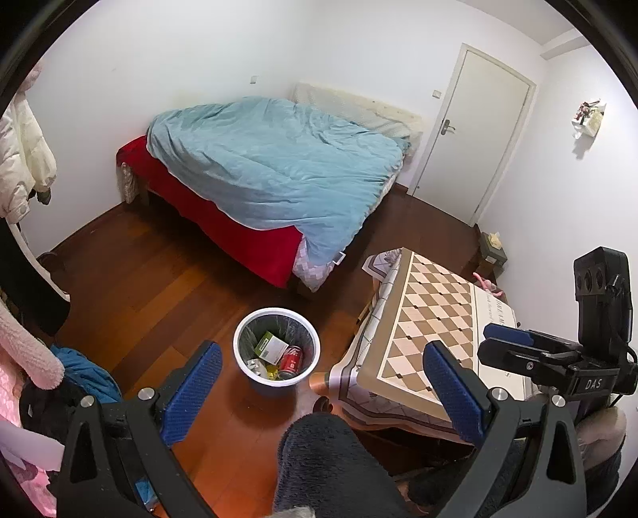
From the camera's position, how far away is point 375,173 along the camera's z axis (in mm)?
1185

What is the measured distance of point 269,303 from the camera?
1108mm

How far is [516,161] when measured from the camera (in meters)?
1.751

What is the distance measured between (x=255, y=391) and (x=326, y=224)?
64.1cm

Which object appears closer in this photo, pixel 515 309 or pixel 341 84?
pixel 515 309

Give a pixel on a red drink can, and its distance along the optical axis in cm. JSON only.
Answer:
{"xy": [290, 361], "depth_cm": 72.4}

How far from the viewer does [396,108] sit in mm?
2117

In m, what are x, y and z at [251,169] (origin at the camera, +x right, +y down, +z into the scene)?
(-0.266, -0.384, 0.850)

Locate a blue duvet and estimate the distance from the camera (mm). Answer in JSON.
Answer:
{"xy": [279, 159], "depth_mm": 939}

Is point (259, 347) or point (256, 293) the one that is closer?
point (259, 347)

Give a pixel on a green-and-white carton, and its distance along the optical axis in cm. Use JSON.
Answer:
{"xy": [273, 346], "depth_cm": 74.8}

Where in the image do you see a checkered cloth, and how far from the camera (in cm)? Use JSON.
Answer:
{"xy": [434, 319], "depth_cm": 64.9}

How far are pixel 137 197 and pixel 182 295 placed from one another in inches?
41.90

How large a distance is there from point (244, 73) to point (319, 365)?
243.4 centimetres

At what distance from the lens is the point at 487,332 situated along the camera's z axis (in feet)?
0.682

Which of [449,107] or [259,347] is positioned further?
[449,107]

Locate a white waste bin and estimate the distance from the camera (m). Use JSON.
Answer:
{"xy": [239, 351], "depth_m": 0.645}

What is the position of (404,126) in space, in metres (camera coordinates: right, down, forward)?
(0.877, -1.512, 2.152)

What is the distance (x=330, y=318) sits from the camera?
1123 mm

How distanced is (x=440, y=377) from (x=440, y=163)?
9.397 feet

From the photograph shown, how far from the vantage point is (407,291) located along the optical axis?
0.712 meters

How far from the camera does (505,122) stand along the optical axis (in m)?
1.708
